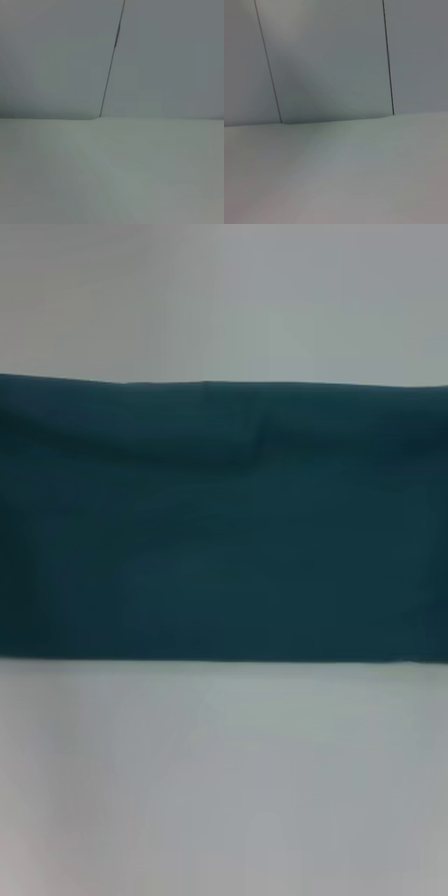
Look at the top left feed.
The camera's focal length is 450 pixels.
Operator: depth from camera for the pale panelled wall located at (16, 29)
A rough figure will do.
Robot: The pale panelled wall located at (16, 29) sits about 82 cm away.
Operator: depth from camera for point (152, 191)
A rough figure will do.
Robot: Point (152, 191) sits about 68 cm away.
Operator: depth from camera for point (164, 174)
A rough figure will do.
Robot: Point (164, 174) sits about 75 cm away.
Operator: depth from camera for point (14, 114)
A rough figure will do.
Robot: Point (14, 114) sits about 87 cm away.
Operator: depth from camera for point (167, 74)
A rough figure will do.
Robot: Point (167, 74) sits about 101 cm away.
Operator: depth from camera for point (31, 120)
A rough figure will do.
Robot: Point (31, 120) sits about 85 cm away.
